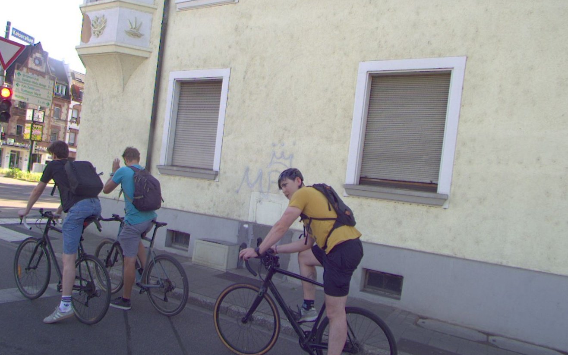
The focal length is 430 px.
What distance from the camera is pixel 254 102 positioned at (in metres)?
7.85

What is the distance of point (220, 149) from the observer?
8.08m

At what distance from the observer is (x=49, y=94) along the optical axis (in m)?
10.6

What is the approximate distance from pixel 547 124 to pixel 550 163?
0.49 m

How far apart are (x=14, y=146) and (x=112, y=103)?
57147mm

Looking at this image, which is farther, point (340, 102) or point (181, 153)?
point (181, 153)

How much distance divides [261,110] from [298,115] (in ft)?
2.47

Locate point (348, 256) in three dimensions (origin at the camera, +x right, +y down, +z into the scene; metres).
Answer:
(0.53, 0.63, 3.58)

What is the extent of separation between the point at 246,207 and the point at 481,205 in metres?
3.76

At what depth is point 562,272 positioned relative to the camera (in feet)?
18.6

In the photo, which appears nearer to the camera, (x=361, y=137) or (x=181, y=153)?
(x=361, y=137)

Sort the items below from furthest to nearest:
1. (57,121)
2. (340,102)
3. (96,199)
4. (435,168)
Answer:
(57,121) → (340,102) → (435,168) → (96,199)

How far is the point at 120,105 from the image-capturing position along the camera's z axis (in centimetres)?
940

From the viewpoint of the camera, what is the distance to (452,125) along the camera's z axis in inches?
251

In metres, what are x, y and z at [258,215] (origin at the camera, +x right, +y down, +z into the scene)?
(-0.47, 0.67, 7.65)

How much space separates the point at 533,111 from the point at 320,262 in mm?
3914

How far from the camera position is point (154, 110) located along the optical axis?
8.75 metres

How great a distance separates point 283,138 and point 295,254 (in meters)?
3.73

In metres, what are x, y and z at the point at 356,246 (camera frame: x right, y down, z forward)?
(0.59, 0.55, 3.60)

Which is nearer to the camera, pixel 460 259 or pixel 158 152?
pixel 460 259

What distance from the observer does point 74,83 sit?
66513 millimetres

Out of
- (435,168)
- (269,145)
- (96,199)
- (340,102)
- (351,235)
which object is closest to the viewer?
(351,235)

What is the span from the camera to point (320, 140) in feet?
23.7
